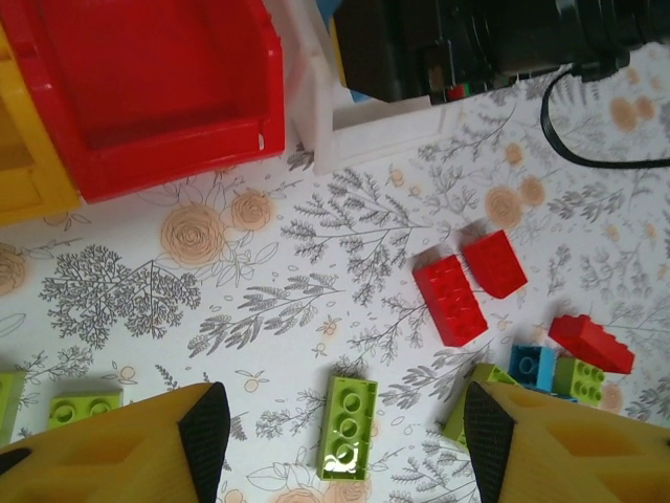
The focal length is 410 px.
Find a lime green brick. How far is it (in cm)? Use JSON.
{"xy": [349, 428], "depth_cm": 27.2}
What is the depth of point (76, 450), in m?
0.07
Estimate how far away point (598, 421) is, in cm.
6.9
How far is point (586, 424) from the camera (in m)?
0.07
